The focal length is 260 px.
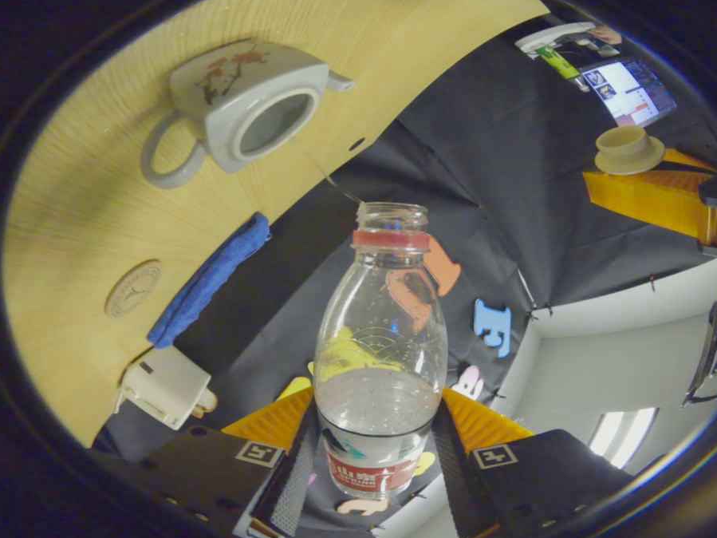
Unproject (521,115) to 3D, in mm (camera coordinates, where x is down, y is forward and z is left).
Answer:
(-665, 644, -592)

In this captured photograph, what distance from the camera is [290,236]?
697 mm

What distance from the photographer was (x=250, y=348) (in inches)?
24.05

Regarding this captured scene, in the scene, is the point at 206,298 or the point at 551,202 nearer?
the point at 206,298

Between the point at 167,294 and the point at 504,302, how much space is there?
4.502 ft

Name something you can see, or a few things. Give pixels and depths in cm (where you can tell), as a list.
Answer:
- pale round teapot lid (626, 148)
- open white ceramic teapot (243, 108): 6.9 cm
- wooden table (75, 219)
- red neck ring (391, 240)

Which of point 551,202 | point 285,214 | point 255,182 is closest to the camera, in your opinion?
point 255,182

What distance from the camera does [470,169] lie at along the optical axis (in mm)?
881

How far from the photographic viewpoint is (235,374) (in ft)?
1.896

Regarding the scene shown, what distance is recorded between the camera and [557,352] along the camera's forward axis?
1.862 metres

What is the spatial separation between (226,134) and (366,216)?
0.071 metres

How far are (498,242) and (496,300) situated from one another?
1.088 ft

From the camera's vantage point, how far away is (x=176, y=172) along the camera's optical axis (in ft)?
0.242

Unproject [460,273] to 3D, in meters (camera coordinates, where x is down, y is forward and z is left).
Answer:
(0.020, 1.006, -0.424)

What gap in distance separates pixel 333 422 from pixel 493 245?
122.5 centimetres

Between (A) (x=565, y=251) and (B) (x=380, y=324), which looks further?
(A) (x=565, y=251)

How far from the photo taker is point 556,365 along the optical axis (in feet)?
5.842

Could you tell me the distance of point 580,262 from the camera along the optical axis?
3.339 ft
